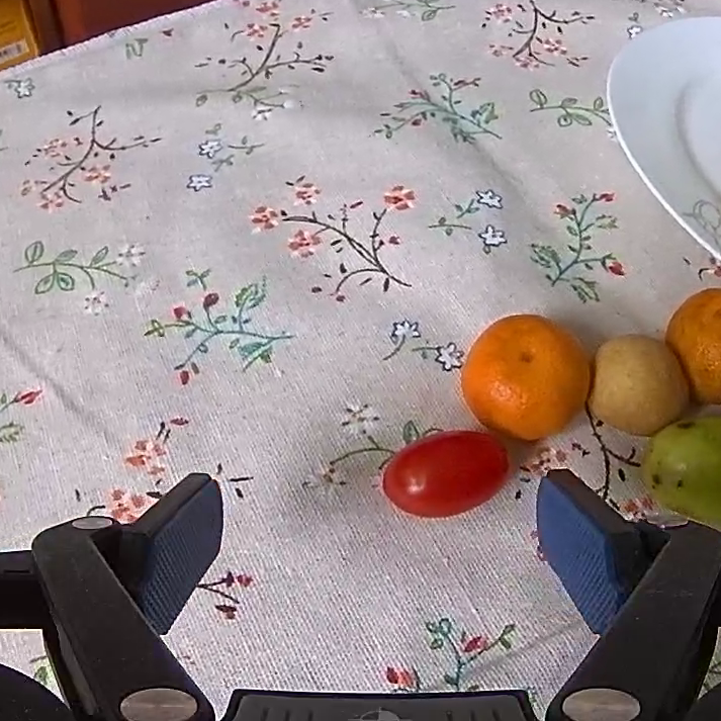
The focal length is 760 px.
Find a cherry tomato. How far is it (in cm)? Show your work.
Position in the image: (443, 473)
Opposite edges: (385, 494), (507, 453)
Apparent size = √((507 − 385)² + (494 − 453)²) = 129 px
Physical size ≈ 3.2 cm
Depth = focal length × physical size ÷ apparent size = 760 × 3.2 ÷ 129 = 18.9 cm
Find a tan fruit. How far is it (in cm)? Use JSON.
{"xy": [637, 385], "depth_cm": 18.6}
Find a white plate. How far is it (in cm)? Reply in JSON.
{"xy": [703, 111], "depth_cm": 28.9}
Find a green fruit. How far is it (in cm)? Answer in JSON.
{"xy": [711, 467], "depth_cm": 17.0}
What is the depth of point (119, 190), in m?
0.26
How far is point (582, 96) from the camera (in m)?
0.30
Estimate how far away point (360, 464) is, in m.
0.20
